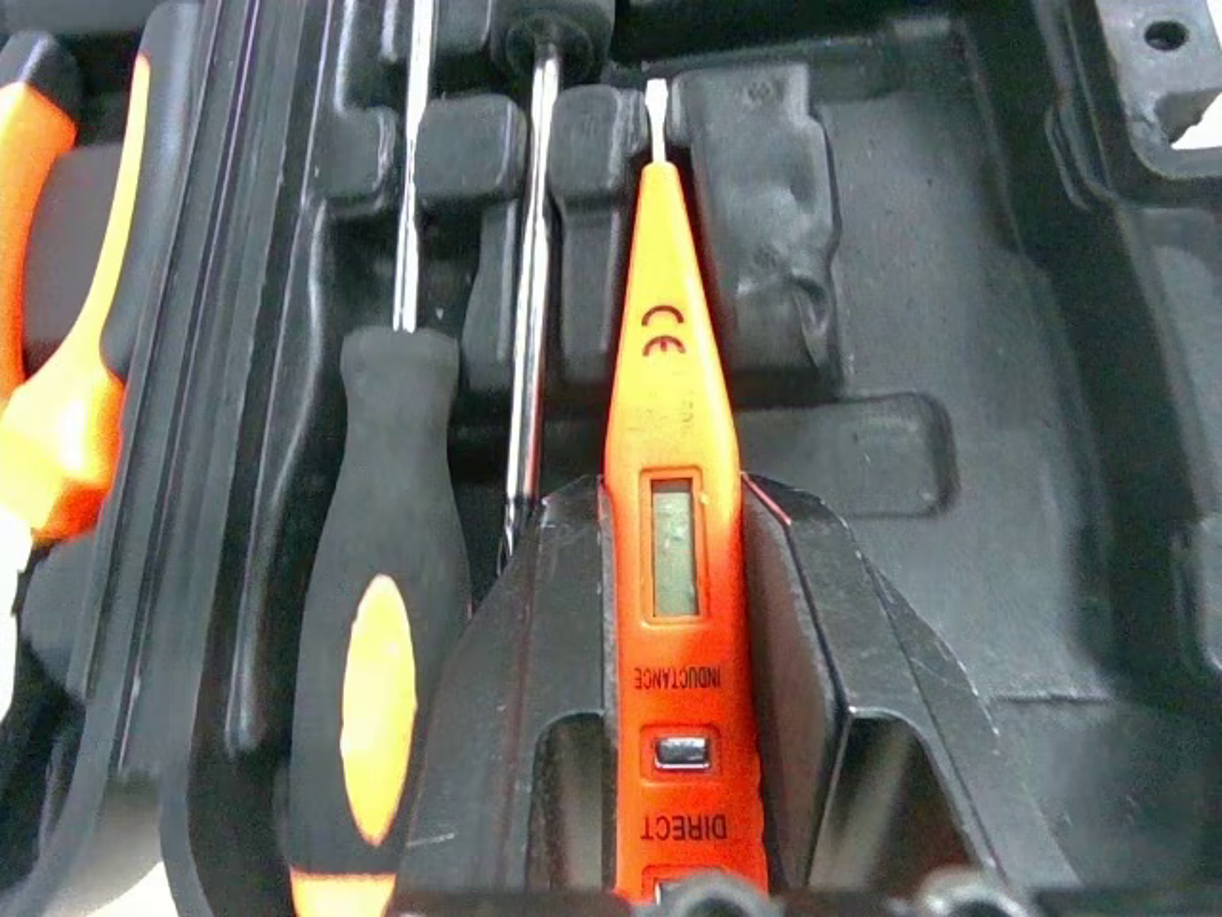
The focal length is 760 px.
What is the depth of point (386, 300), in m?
0.120
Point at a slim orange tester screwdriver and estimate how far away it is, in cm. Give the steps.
Pixel: (667, 476)
Opposite edges: (613, 531), (739, 527)
Size in the image = sqrt((739 - 613)^2 + (531 - 527)^2) = 126 px
True size: about 1.4 cm
Depth = focal length * true size / size in the image = 760 * 1.4 / 126 = 8.4 cm
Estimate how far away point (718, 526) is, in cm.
8.4
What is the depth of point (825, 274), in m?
0.105
